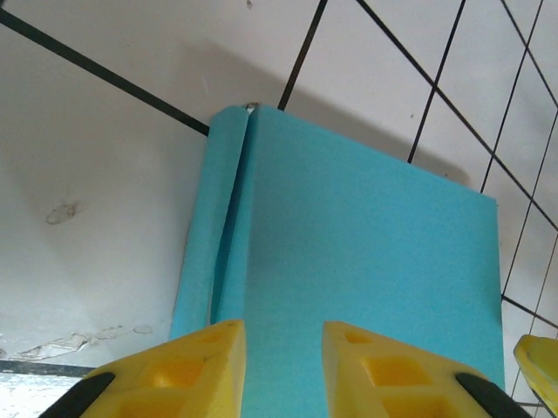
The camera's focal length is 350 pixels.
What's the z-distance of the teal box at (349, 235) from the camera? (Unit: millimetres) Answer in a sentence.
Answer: The camera is separated from the teal box at (349, 235) by 147 mm.
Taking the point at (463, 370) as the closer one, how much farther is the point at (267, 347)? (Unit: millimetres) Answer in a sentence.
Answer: The distance from the camera to the point at (267, 347) minus the distance to the point at (463, 370) comes out to 59 mm.
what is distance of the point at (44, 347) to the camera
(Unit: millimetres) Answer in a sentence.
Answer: The point at (44, 347) has a depth from the camera of 115 mm.
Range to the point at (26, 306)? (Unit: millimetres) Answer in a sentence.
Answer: From the viewpoint of this photo, the point at (26, 306) is 111 mm away.
